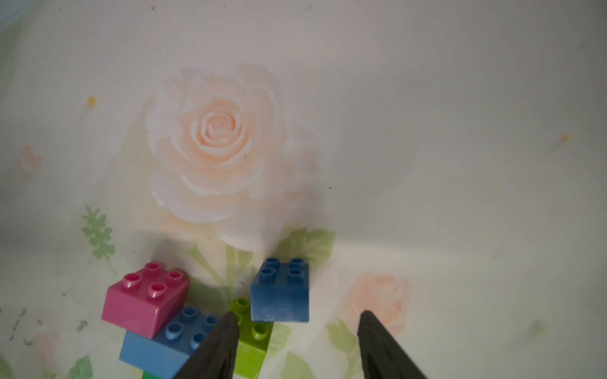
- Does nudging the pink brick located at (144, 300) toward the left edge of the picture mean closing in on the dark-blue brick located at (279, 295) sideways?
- No
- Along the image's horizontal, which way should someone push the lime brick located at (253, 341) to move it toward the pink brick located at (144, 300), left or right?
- Left
